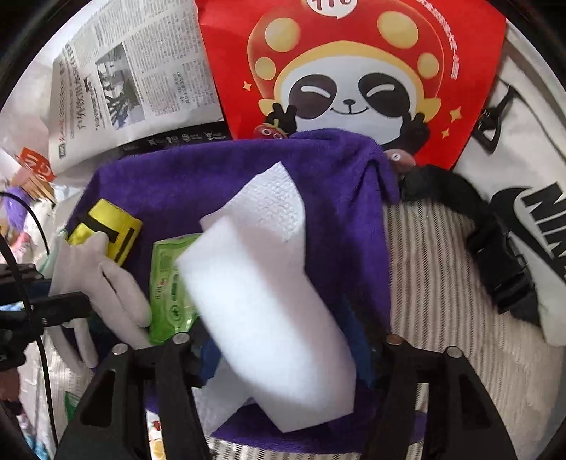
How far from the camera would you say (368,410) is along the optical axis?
0.244 feet

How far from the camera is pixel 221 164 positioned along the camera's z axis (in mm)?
181

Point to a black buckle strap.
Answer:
(495, 262)

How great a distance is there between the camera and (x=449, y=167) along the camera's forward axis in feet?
0.514

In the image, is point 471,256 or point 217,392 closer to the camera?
point 217,392

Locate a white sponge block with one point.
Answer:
[269,318]

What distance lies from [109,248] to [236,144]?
5.71 inches

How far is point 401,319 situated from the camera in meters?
0.129

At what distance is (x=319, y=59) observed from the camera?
112 millimetres

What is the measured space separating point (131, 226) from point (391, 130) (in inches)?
9.36

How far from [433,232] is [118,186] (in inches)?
13.35

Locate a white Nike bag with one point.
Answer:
[531, 219]

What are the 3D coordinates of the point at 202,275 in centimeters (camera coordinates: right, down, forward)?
(-3.8, 1.6, 9.0)

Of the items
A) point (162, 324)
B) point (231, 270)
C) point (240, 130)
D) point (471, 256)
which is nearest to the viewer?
point (231, 270)

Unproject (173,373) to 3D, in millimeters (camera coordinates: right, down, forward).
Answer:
(-37, 44, 54)

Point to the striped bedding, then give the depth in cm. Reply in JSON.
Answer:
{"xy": [442, 283], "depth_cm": 13.6}

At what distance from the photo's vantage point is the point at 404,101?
0.121 meters

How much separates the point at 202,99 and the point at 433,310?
0.868 ft

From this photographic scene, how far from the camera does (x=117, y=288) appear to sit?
0.351 feet

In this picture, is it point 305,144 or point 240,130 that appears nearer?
point 305,144

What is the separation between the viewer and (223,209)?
6.25 inches
